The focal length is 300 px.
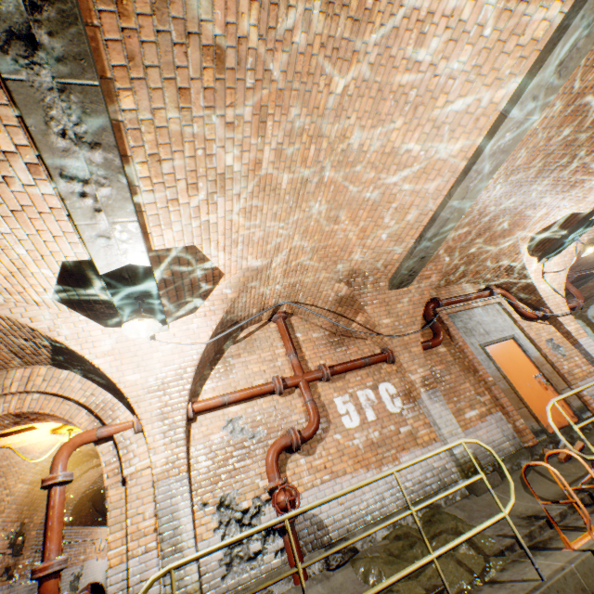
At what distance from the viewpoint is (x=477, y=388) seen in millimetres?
6691

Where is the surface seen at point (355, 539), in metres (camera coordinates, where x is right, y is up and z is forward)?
(0.55, -2.28, 2.79)

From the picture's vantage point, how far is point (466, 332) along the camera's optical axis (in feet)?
24.7

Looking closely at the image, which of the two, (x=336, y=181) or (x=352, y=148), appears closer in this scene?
(x=352, y=148)

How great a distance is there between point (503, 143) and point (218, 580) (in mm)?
7137

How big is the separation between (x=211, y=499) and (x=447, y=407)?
471 cm

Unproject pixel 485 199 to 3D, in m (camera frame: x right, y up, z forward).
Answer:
(3.52, 1.82, 5.53)

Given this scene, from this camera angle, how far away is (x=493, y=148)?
4.07 metres

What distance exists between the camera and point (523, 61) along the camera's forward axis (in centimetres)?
338

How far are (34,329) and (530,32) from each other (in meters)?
7.14

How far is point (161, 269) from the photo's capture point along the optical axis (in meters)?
4.06

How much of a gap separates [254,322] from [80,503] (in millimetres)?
11124

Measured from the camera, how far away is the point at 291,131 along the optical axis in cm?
345

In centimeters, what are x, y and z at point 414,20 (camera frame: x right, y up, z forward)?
(117, 275, 295)

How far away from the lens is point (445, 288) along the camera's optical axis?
335 inches

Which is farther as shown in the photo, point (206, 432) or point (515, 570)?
point (206, 432)

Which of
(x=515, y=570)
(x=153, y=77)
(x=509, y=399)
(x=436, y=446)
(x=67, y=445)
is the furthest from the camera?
(x=509, y=399)

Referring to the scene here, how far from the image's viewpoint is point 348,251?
553cm

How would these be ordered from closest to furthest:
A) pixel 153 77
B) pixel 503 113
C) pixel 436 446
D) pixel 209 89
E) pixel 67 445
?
pixel 153 77
pixel 209 89
pixel 503 113
pixel 67 445
pixel 436 446

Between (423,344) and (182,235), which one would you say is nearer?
(182,235)

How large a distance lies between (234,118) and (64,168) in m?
1.62

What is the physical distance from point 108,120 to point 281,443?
4897mm

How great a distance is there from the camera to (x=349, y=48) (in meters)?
2.98
